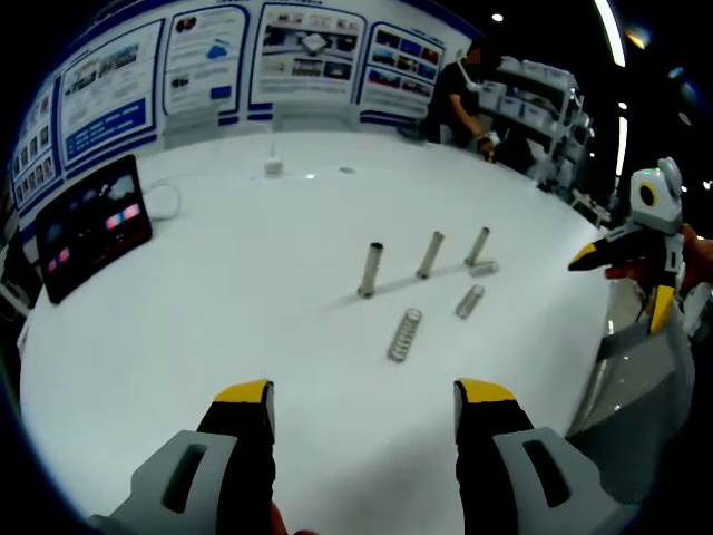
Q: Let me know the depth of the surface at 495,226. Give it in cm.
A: 42.6
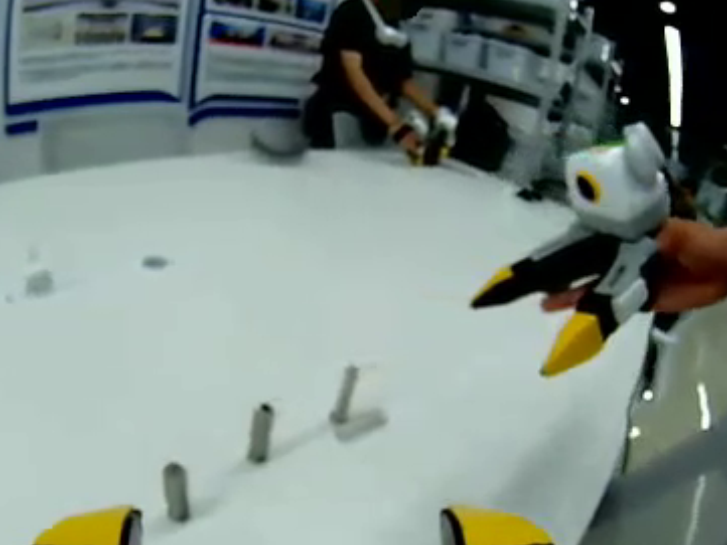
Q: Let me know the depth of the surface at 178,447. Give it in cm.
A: 29.4
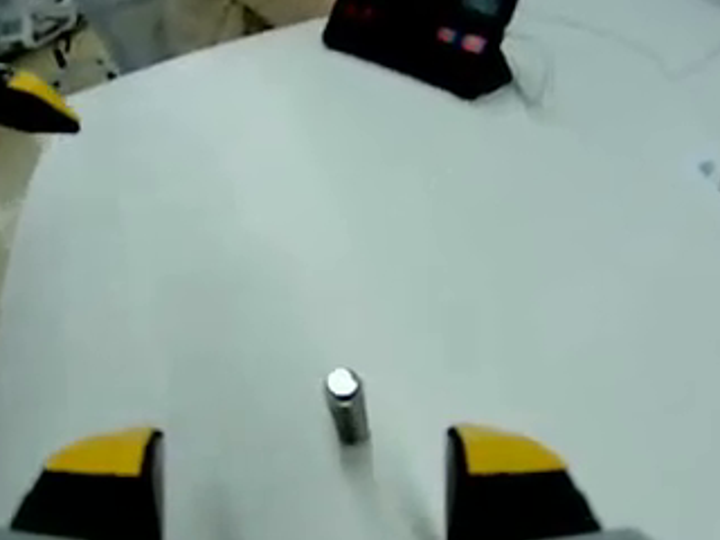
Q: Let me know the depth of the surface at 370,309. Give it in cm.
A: 27.5
